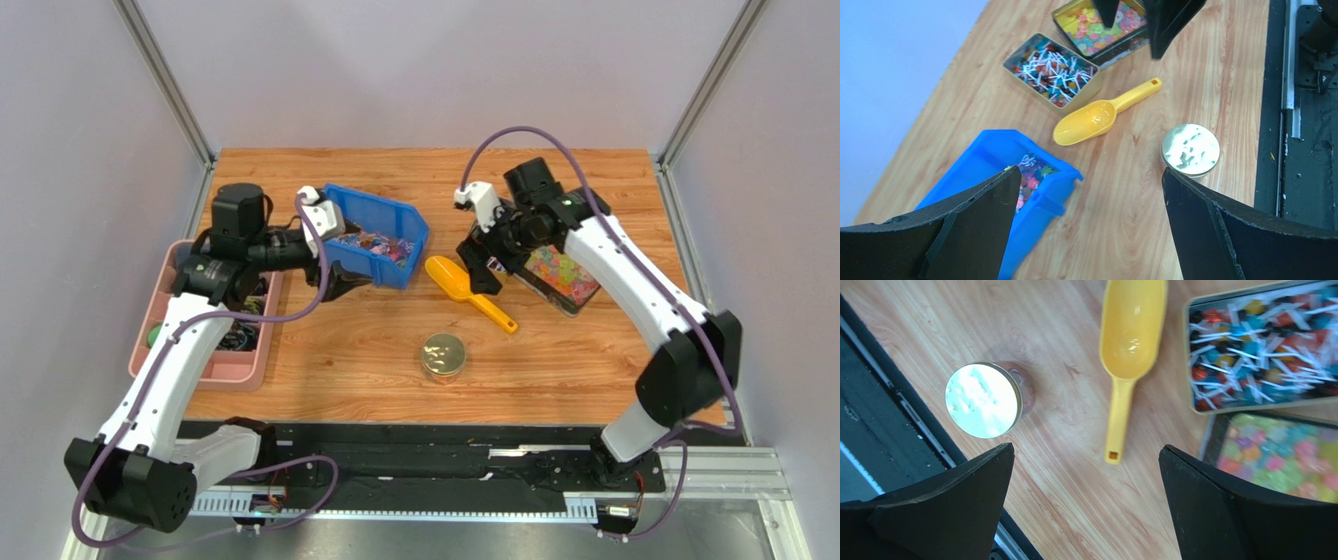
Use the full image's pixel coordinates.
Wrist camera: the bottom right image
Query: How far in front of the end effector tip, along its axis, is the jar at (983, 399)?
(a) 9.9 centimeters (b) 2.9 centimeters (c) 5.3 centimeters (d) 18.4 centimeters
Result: (a)
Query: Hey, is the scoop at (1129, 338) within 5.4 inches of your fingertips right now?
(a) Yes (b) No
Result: (b)
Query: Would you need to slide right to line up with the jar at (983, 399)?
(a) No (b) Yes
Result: (a)
